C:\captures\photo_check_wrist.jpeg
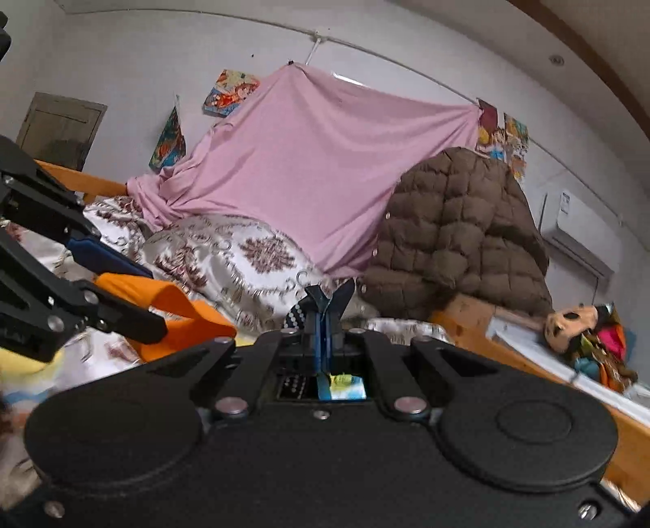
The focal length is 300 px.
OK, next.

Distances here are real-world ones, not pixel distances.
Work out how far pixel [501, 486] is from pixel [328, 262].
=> about 127.7 cm
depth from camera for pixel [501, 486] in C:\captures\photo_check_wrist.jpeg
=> about 3.6 cm
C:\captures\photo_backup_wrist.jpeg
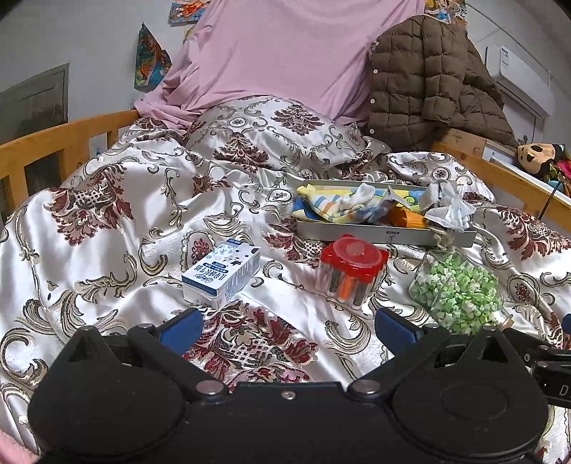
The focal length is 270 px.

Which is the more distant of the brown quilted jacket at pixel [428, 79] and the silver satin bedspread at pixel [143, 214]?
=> the brown quilted jacket
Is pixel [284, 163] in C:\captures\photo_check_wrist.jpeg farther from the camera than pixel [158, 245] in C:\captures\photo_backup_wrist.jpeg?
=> yes
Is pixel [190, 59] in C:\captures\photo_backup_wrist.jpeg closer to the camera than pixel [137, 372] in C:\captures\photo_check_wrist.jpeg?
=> no
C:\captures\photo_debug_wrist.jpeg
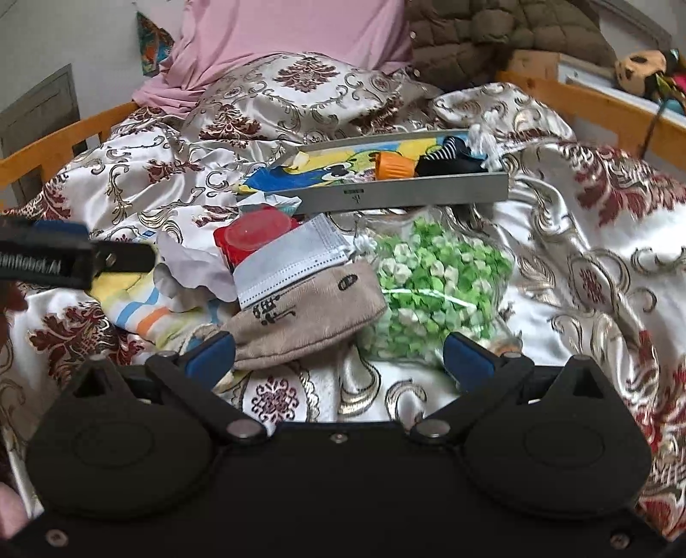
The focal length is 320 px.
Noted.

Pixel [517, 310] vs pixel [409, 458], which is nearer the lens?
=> pixel [409, 458]
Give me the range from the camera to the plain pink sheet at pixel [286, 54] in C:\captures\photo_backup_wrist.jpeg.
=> about 103.2 cm
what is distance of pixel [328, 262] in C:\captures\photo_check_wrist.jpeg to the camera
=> about 131.1 cm
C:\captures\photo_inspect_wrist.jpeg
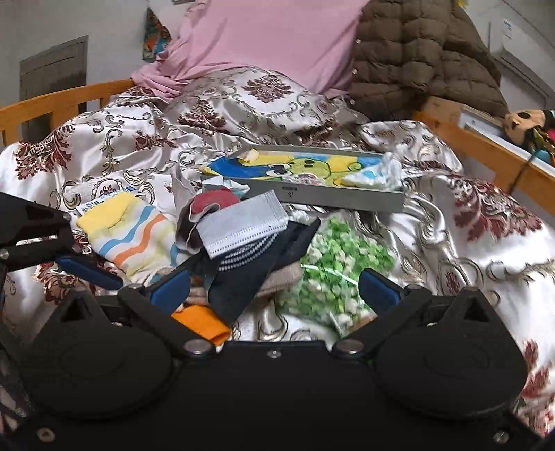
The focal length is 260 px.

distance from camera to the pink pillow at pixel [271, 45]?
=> about 104.6 cm
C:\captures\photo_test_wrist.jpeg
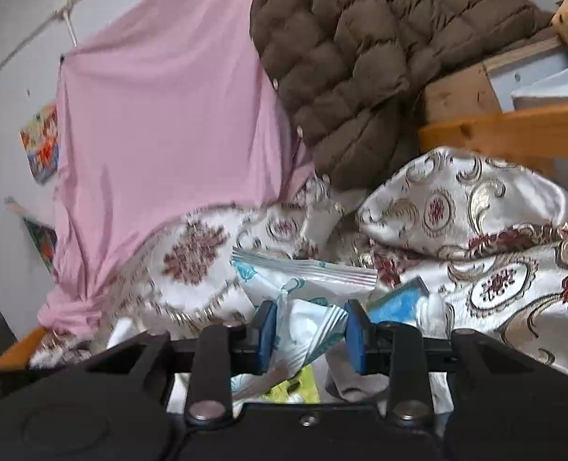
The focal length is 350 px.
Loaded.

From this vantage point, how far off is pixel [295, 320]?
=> about 14.4 cm
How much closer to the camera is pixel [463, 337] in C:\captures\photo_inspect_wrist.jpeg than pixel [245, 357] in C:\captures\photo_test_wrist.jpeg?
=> 4.7 cm
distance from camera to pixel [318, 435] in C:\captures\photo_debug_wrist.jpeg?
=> about 6.0 cm
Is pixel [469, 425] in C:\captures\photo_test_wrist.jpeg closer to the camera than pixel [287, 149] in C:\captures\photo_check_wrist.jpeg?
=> yes
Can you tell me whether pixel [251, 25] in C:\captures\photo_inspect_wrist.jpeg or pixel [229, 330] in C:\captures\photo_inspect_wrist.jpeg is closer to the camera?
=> pixel [229, 330] in C:\captures\photo_inspect_wrist.jpeg
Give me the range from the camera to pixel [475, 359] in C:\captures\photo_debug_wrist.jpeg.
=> about 10.4 cm
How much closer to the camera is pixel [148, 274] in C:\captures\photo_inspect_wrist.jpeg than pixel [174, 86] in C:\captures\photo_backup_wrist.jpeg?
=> 61.5 cm
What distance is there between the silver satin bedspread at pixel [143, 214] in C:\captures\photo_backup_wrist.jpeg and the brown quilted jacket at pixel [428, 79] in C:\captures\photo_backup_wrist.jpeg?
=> about 104.5 cm
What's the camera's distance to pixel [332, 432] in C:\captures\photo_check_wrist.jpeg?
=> about 5.5 cm
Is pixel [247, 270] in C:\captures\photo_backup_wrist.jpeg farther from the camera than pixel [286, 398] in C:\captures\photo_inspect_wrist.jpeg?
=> yes
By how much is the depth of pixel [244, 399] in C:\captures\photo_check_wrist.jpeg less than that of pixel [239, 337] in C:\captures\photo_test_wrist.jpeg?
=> 4.1 cm
